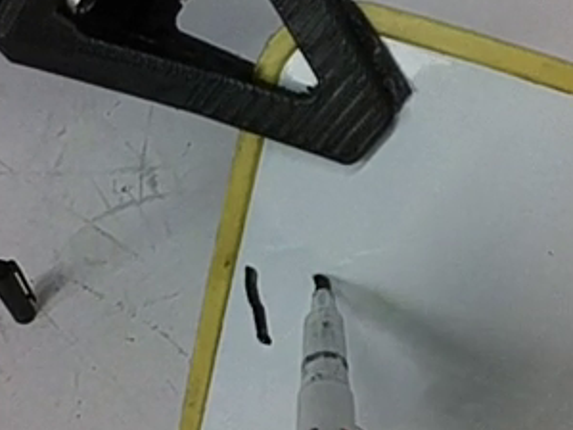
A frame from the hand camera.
Input: Need to know if pixel <416, 375> is further from the camera than the marker at <324, 409>.
Output: Yes
Input: How far does pixel <351, 315> lie from the point of view of this shot?
Output: 0.14 metres
Input: Range to pixel <447, 47>?
Output: 0.12 metres
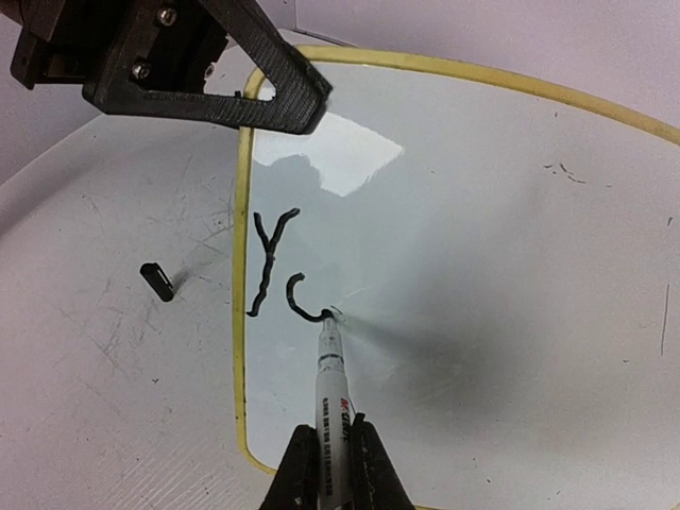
Input: Need to know if the marker at <332, 388> is further from the camera than pixel <200, 143>.
Output: No
Input: How far does pixel <267, 216> lie from the point of view of this shot?
Output: 0.12 metres
Input: Range to pixel <386, 295>?
Output: 0.12 metres
